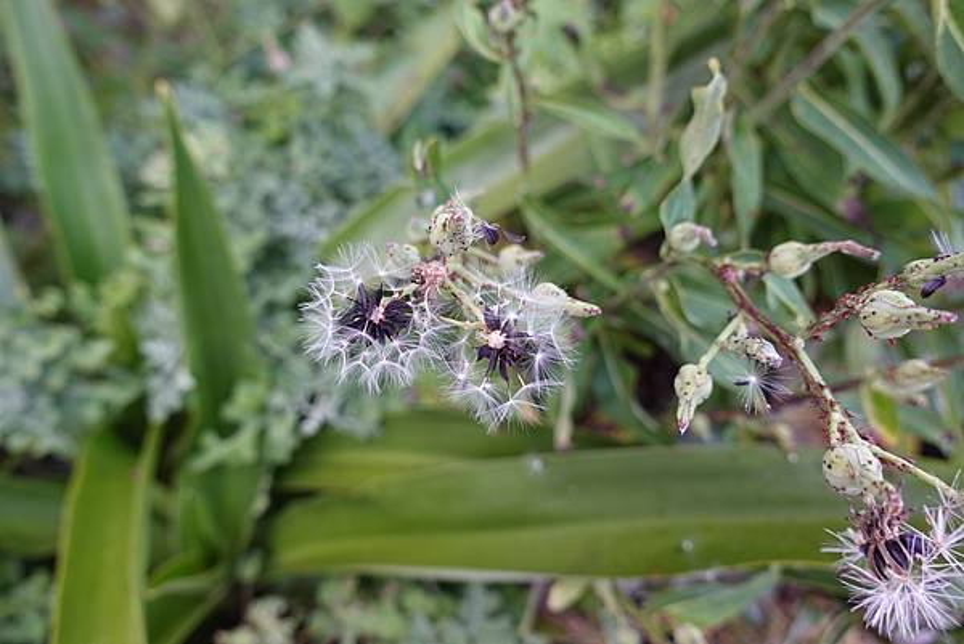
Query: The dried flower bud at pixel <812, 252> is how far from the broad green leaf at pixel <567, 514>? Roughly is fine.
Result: 10 cm.
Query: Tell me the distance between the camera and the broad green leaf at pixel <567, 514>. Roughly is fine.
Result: 28 cm.
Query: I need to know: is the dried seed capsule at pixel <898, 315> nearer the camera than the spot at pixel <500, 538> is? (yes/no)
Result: Yes.
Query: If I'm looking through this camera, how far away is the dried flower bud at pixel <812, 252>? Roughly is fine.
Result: 20 cm.
